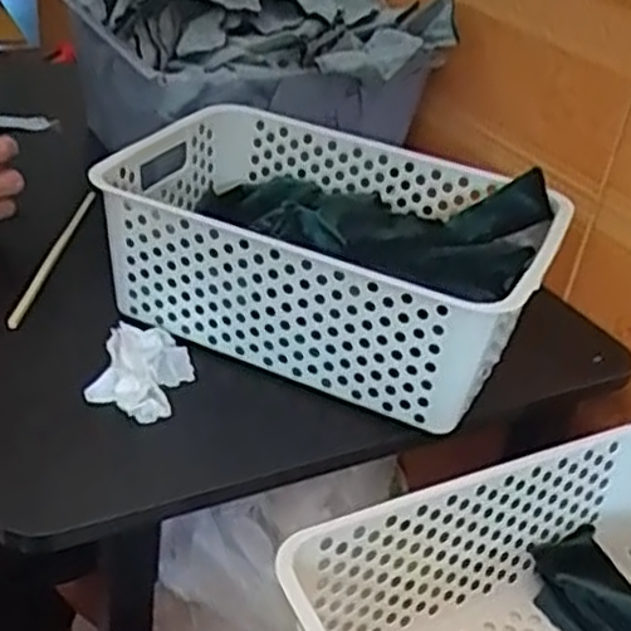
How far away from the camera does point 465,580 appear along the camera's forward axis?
59.9cm

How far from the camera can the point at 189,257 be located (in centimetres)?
62.4

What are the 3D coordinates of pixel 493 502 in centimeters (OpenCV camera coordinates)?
(11.6, 12.2, 57.9)

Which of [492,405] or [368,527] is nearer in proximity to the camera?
[368,527]

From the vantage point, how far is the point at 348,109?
2.996ft

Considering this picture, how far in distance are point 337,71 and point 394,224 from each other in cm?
23.7

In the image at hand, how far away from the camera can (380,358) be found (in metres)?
0.593

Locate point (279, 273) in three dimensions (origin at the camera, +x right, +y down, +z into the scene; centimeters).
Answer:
(-2.4, -2.8, 59.5)

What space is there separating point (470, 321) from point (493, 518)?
0.137 m

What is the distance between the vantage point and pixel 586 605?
60.9cm

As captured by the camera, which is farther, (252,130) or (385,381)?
(252,130)

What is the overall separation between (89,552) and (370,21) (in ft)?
2.018

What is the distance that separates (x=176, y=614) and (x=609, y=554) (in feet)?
1.057

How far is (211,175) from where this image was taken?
80.9cm

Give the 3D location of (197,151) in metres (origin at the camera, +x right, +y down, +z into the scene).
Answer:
(-0.105, -0.146, 0.785)

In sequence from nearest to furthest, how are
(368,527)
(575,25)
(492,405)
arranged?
(368,527) < (492,405) < (575,25)

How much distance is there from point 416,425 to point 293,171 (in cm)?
30.3

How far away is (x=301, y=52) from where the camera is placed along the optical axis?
85.7cm

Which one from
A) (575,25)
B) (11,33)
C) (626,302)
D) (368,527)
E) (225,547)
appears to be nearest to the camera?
(368,527)

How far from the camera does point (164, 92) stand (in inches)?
32.77

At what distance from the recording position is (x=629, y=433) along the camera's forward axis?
628mm

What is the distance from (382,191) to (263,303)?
215mm

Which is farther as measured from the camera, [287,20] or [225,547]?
[287,20]
